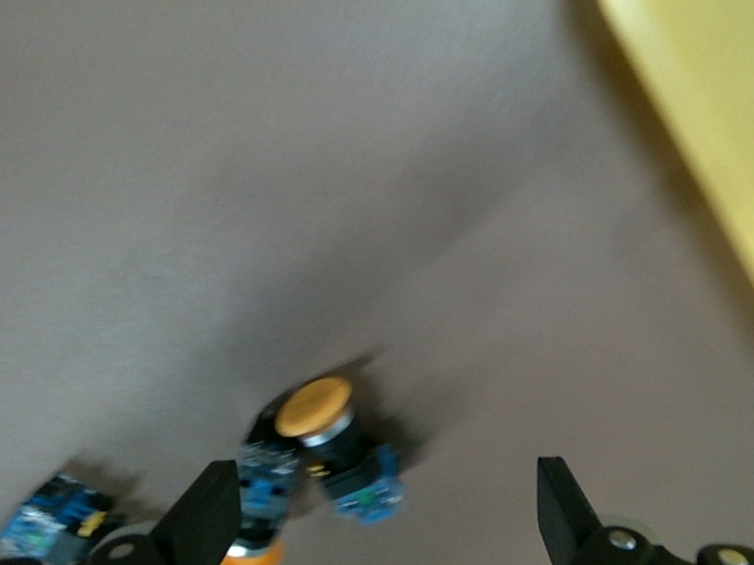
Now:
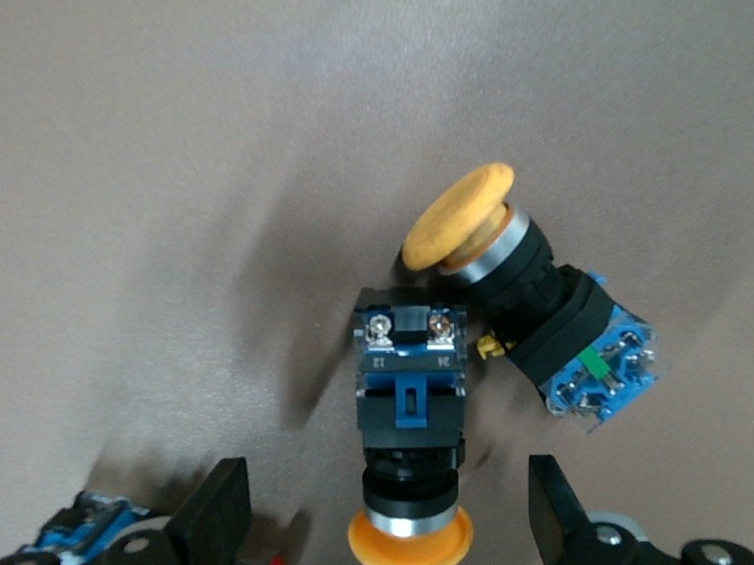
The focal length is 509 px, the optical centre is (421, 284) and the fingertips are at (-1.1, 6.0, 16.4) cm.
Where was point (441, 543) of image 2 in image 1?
[259, 563]
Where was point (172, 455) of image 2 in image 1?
[118, 466]
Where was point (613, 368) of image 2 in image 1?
[372, 502]
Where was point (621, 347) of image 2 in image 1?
[380, 494]
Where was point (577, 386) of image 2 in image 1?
[352, 505]
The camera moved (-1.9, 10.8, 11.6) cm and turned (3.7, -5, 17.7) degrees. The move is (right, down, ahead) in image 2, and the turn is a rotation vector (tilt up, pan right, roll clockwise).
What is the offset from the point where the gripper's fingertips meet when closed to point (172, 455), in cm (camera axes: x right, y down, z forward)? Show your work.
Match in image 1: (118, 466)
Lens distortion: small
With the camera's turn undone = (118, 466) rotated by (-3.7, 5, -17.7) degrees = (239, 572)
Parallax in y = 572 - 455 = 117 px
Pixels from centre = 572 - 284 = 288 px
Depth = (focal length * move down - pixels from centre * move ahead) / parallax = (509 * 10.8 - 288 * 11.6) / 117 = (5497.2 - 3340.8) / 117 = 2156.4 / 117 = 18.4 cm
Right of the camera ~ -9.2 cm
Down from the camera ~ 6.3 cm
From the fingertips = (right, down, depth) - fingertips = (-9.2, 6.3, 18.4) - (-1.1, 6.0, 16.4) = (-8.1, 0.3, 2.0) cm
If I closed now, would that point be between the fingertips? no
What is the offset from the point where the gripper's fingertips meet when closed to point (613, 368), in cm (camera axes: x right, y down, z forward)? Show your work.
Match in image 1: (372, 502)
Lens distortion: small
With the camera's turn undone = (372, 502) rotated by (-3.7, 5, -17.7) degrees = (491, 540)
Parallax in y = 540 - 368 = 172 px
Pixels from centre = 540 - 284 = 256 px
Depth = (focal length * move down - pixels from centre * move ahead) / parallax = (509 * 10.8 - 256 * 11.6) / 172 = (5497.2 - 2969.6) / 172 = 2527.6 / 172 = 14.7 cm
Right of the camera = (x - centre x) * depth / focal length = (613 - 421) * 14.7 / 509 = 5.5 cm
Down from the camera = (y - centre y) * depth / focal length = (368 - 284) * 14.7 / 509 = 2.4 cm
From the fingertips = (right, down, depth) - fingertips = (5.5, 2.4, 14.7) - (-1.1, 6.0, 16.4) = (6.6, -3.6, -1.7) cm
If I closed now, would that point be between the fingertips? no
